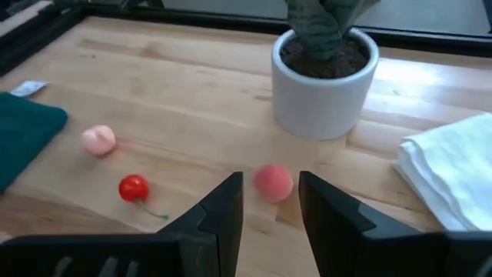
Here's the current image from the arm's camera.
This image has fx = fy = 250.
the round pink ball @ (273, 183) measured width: 30 millimeters
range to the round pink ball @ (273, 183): 203 millimeters
